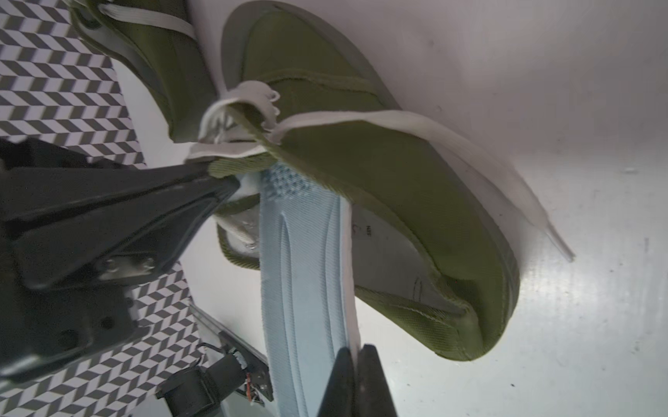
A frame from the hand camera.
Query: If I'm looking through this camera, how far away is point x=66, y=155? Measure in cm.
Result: 13.8 centimetres
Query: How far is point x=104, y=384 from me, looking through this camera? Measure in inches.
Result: 24.7 inches
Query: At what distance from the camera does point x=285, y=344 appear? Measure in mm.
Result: 121 millimetres
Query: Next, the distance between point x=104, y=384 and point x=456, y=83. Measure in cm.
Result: 92.0 centimetres
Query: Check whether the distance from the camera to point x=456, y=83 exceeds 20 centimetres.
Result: Nope
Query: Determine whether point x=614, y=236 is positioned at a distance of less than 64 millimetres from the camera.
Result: Nope
